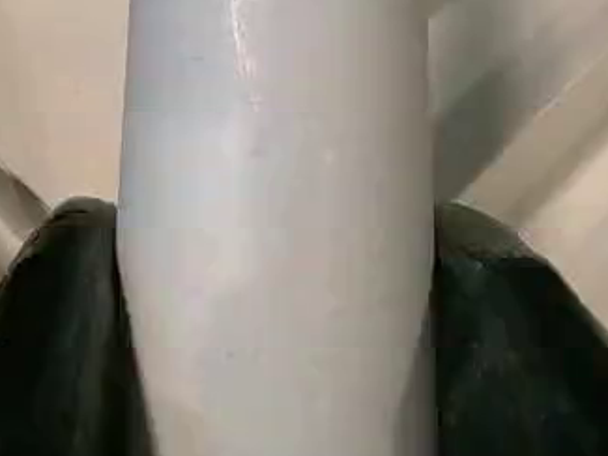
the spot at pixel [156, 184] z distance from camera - 0.089 m
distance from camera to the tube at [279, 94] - 0.090 m
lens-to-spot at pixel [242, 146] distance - 0.089 m
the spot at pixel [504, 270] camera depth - 0.087 m
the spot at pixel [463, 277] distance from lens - 0.091 m
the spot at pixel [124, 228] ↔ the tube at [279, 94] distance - 0.025 m
